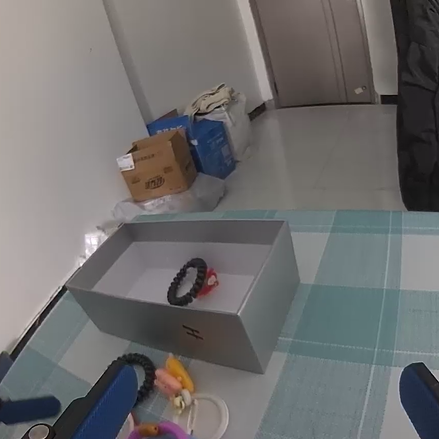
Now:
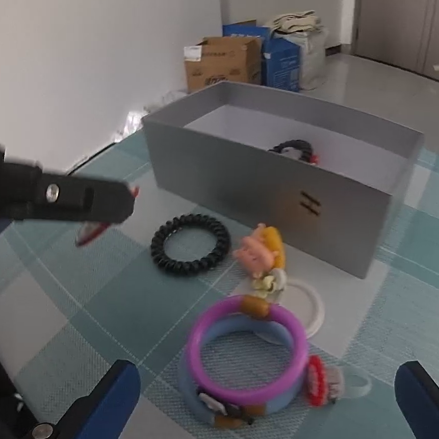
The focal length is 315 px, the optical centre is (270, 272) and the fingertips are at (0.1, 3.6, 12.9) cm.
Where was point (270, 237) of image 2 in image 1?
[172, 367]
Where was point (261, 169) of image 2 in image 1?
[153, 315]
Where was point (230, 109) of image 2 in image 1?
[139, 244]
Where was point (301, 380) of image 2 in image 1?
out of view
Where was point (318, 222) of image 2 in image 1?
[206, 343]
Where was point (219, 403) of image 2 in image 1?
out of view
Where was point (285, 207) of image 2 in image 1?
[180, 337]
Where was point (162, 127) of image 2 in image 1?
[79, 291]
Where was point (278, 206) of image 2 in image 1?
[176, 337]
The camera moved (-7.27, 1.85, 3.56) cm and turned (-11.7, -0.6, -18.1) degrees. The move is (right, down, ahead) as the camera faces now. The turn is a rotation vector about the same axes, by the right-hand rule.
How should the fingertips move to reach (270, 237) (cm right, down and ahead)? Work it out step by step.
In image 1: (172, 367)
Lens distortion: too large to triangulate
Depth ~ 17.0 cm
Right of the camera = (x - centre x) * depth / focal length = (270 - 270) * 17.0 / 315 = 0.0 cm
Down from the camera = (y - centre y) * depth / focal length = (237 - 272) * 17.0 / 315 = -1.9 cm
From the fingertips = (right, down, depth) - fingertips = (0.0, -1.9, 17.0) - (0.1, 3.6, 12.9) = (-0.1, -5.5, 4.1) cm
Is that point where the fingertips would close? no
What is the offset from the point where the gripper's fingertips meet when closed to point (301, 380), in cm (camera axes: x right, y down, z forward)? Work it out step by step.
In image 1: out of view, so can't triangulate
Depth ~ 13.1 cm
Right of the camera ~ 1.4 cm
Down from the camera ~ 4.7 cm
From the fingertips = (right, down, depth) - fingertips = (1.4, 4.7, 13.1) - (0.1, 3.6, 12.9) = (1.3, 1.1, 0.2) cm
Is that point where the fingertips would close? maybe
